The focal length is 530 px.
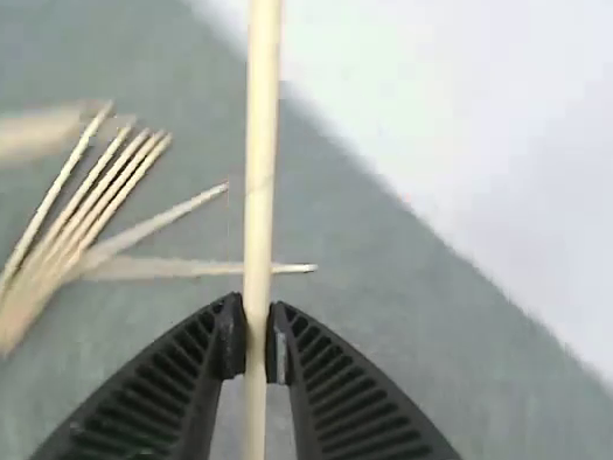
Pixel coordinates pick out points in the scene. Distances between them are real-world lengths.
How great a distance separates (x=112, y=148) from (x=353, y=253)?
0.782 feet

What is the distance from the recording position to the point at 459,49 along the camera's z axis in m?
0.41

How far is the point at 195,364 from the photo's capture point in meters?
0.11

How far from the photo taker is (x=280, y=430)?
39.3cm

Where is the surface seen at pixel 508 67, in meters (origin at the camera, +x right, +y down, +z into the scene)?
(0.150, -0.122, 0.406)

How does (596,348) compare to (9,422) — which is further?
(596,348)

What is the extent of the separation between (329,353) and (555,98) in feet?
1.19

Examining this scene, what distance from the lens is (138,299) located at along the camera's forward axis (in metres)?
0.41

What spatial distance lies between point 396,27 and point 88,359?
344 mm

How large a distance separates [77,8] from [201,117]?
17.1 centimetres

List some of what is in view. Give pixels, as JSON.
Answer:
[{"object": "single chopstick", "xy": [262, 113]}]

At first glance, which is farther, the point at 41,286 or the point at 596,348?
the point at 596,348

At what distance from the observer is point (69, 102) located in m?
0.47

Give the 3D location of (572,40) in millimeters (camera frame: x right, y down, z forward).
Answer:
(182, -130, 374)

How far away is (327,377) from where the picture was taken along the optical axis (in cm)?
10.6

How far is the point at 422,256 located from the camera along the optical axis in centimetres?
53.5

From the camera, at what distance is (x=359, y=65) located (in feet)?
1.53
